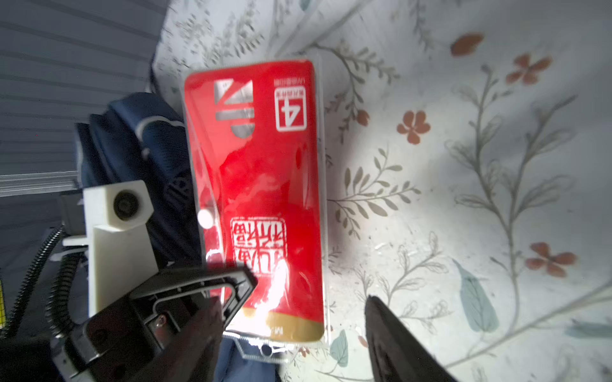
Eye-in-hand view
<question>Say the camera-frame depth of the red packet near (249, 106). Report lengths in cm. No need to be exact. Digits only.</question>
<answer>12</answer>
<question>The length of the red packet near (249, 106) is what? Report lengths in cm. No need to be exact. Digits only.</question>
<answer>16</answer>
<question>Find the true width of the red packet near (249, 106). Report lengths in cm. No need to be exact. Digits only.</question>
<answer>8</answer>
